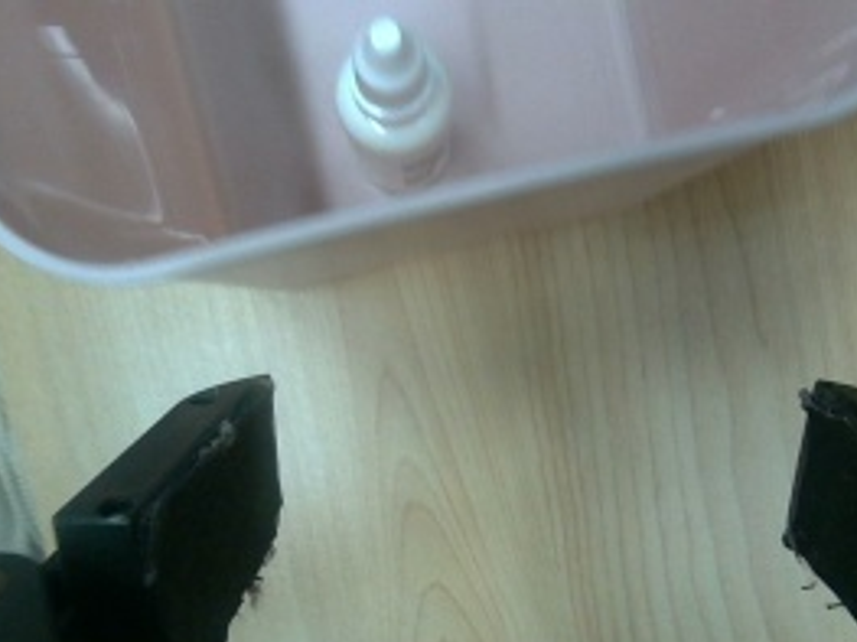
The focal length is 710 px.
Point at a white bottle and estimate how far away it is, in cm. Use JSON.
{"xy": [392, 86], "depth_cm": 15.8}
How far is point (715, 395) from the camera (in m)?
0.244
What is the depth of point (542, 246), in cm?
23.6
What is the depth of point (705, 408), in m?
0.244
